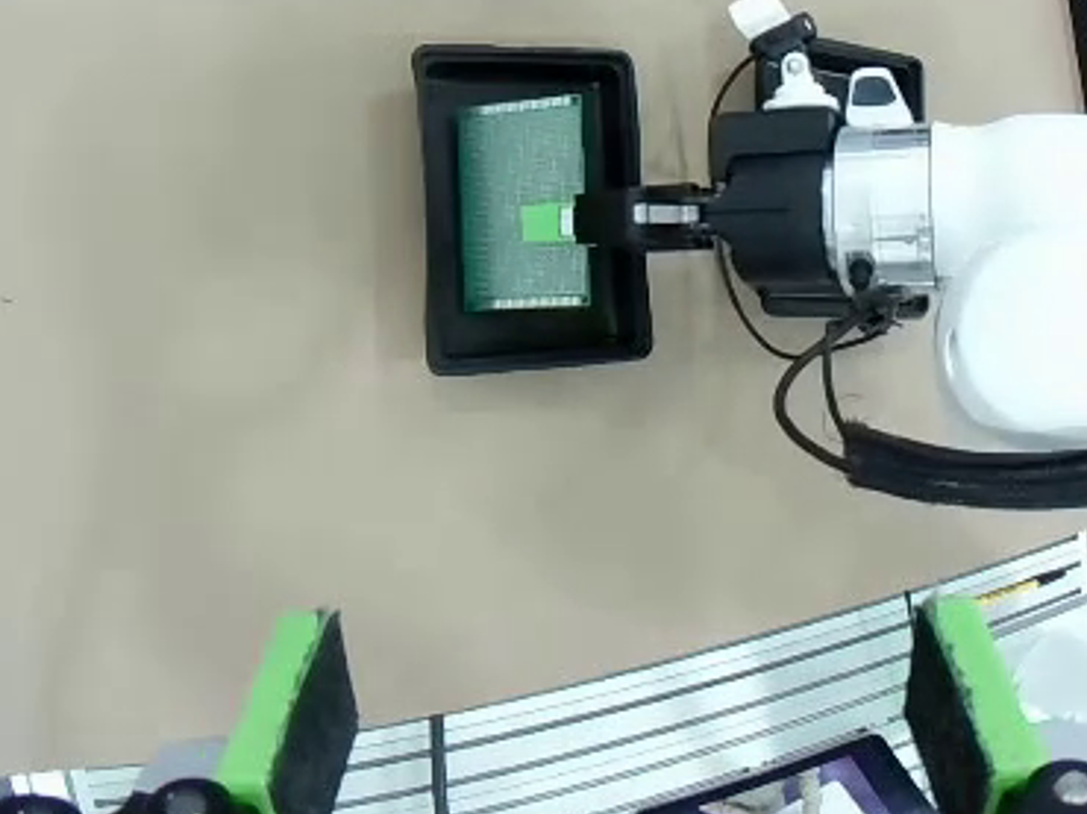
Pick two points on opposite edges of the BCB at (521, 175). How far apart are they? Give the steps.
Actual span ~ 12.4 cm
Opposite edges: (520, 102), (525, 307)
Span in the image = sqrt((525 - 520)**2 + (307 - 102)**2) = 205 px
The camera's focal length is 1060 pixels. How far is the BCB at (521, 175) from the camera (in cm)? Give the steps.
Distance from the camera = focal length * actual span / span in the image = 1060 * 12.4 / 205 = 64.1 cm
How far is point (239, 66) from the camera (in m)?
0.573
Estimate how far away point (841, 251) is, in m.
0.506
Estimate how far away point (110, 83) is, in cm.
54.2
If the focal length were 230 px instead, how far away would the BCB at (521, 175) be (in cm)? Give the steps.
Distance from the camera = focal length * actual span / span in the image = 230 * 12.4 / 205 = 13.9 cm
